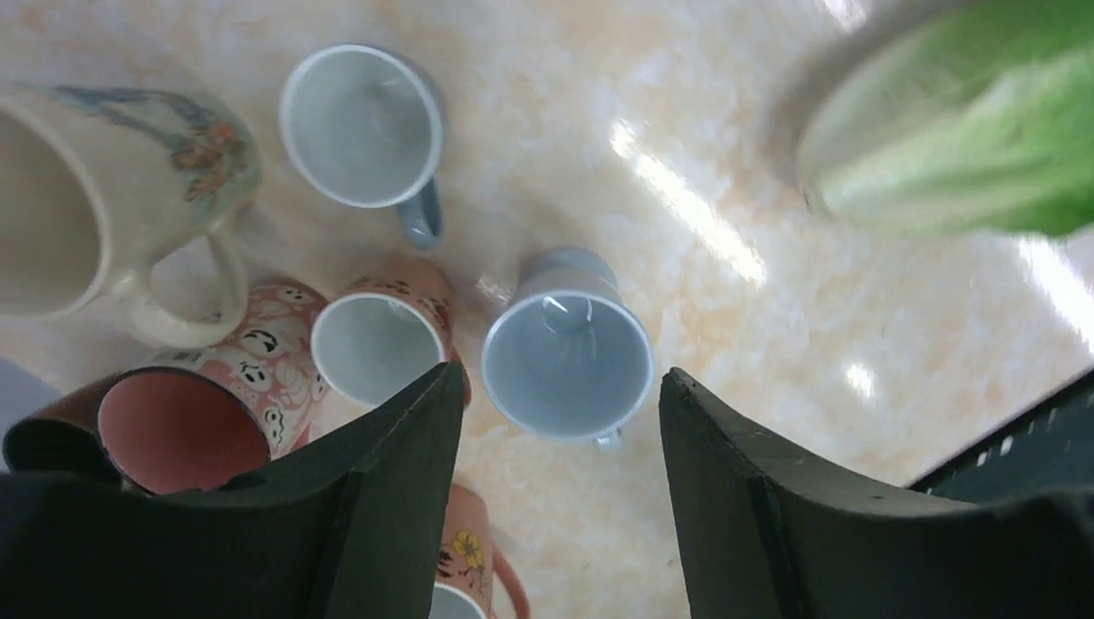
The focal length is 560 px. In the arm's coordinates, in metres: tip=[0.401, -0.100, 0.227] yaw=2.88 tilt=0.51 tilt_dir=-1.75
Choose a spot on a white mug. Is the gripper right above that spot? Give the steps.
White mug: at (568, 348)
Where the gripper would land: (573, 220)
Error right in the picture ≈ -0.002 m
Error up in the picture ≈ -0.071 m
Picture right, in the arm's axes = (cos(yaw), sin(yaw)) = (cos(2.88), sin(2.88)) = (-0.966, 0.259)
Picture up, in the arm's axes = (-sin(yaw), cos(yaw)) = (-0.259, -0.966)
Move = error right × picture right + error up × picture up = -0.002 × (-0.966, 0.259) + (-0.071) × (-0.259, -0.966) = (0.020, 0.068) m
Target = tip + move = (0.401, -0.100) + (0.020, 0.068) = (0.421, -0.032) m
Length of the move = √(0.020² + 0.068²) = 0.071 m
Lined up (within 0.02 m)? 0.071 ≥ 0.02, so no
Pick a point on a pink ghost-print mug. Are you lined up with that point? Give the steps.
Pink ghost-print mug: at (207, 413)
Where the gripper would land: (573, 220)
Error right in the picture ≈ -0.179 m
Error up in the picture ≈ -0.076 m
Picture right, in the arm's axes = (cos(yaw), sin(yaw)) = (cos(2.88), sin(2.88)) = (-0.966, 0.259)
Picture up, in the arm's axes = (-sin(yaw), cos(yaw)) = (-0.259, -0.966)
Move = error right × picture right + error up × picture up = -0.179 × (-0.966, 0.259) + (-0.076) × (-0.259, -0.966) = (0.193, 0.027) m
Target = tip + move = (0.401, -0.100) + (0.193, 0.027) = (0.594, -0.073) m
Length of the move = √(0.193² + 0.027²) = 0.195 m
Lined up (within 0.02 m)? 0.195 ≥ 0.02, so no
